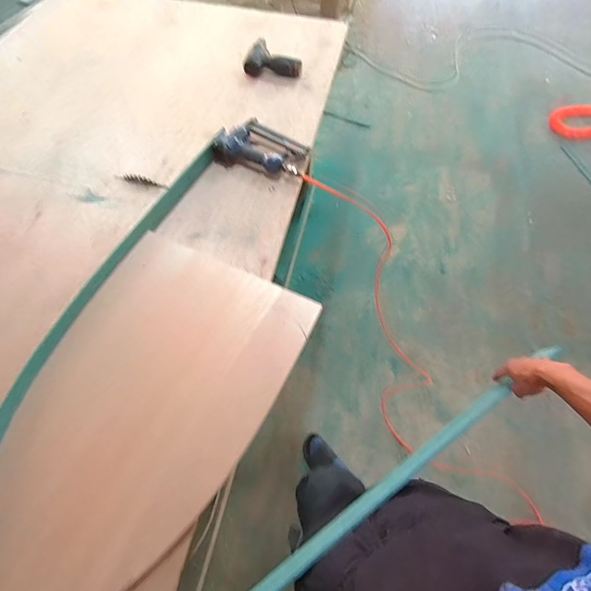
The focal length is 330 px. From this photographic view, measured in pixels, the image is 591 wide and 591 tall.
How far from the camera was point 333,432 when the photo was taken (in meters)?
1.381

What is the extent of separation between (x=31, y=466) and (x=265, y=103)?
1089mm

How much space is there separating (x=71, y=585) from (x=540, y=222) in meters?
2.290

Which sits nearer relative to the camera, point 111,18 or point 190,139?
point 190,139

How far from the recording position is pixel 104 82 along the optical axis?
3.431 feet

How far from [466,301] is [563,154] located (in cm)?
122.3

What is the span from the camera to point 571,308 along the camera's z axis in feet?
5.266

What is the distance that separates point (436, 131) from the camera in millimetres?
2023

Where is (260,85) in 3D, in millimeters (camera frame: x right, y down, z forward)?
(-113, -684, 1081)

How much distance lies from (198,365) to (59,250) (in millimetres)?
458

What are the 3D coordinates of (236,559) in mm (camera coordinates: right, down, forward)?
(-208, 927, 1170)

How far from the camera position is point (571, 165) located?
1.957m

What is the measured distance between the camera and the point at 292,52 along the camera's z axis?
116.9cm

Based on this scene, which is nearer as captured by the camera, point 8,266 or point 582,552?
point 582,552

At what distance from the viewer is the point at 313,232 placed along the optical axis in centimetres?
168.9

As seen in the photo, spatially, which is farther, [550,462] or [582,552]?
[550,462]

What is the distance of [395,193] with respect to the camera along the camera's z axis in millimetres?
1911

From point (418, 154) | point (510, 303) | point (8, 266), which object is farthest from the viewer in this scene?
point (418, 154)

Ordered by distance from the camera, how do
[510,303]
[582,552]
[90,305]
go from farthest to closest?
[510,303], [90,305], [582,552]

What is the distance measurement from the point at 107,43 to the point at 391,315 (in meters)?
1.502

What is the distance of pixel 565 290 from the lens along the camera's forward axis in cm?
165.5

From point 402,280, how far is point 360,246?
0.285 metres

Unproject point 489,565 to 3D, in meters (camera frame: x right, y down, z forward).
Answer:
(0.189, 0.262, 0.323)
